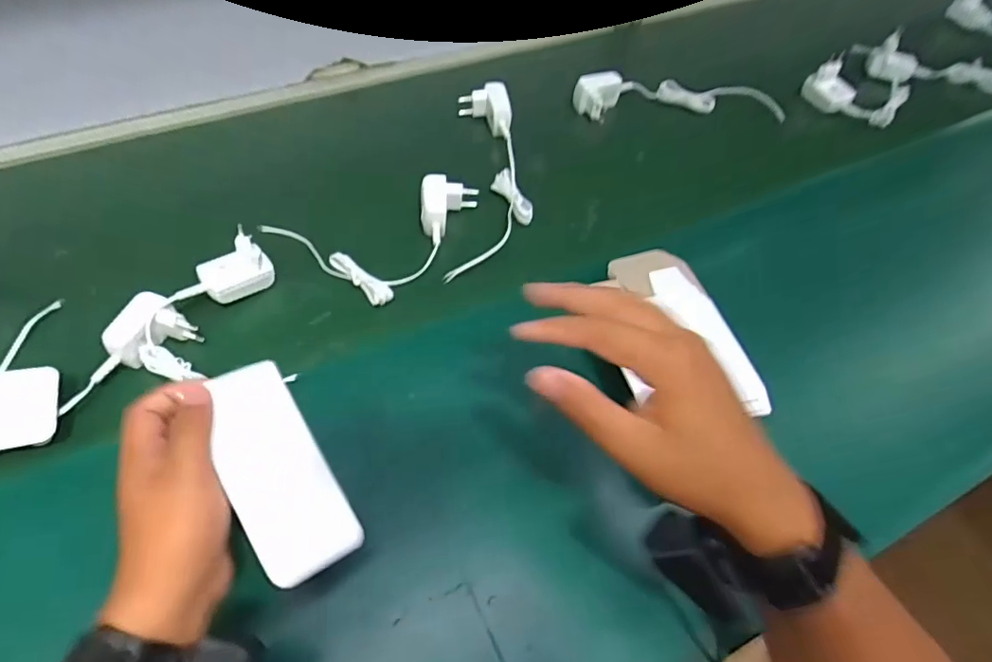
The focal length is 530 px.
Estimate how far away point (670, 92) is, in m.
0.693
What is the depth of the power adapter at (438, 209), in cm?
57.1
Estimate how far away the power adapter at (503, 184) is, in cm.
61.7
